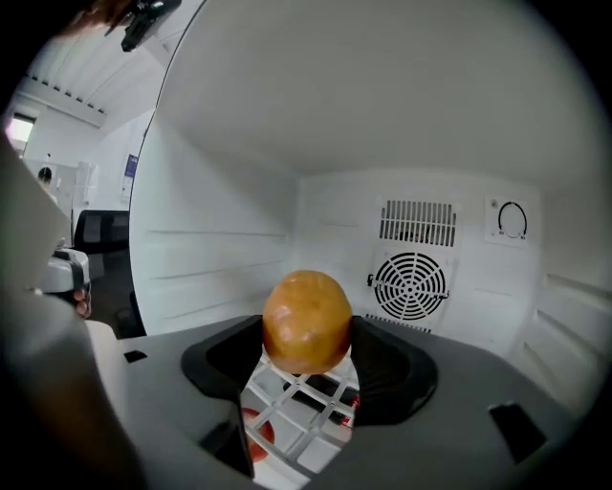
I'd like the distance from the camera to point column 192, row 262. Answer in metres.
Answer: 0.117 metres.
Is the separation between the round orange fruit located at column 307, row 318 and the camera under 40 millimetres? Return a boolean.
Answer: False
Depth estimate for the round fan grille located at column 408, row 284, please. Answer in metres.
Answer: 0.136 metres.
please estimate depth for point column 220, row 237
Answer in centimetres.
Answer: 13.8 centimetres.
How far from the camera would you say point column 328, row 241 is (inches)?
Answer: 7.8 inches.
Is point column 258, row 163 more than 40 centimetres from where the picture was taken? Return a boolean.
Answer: False
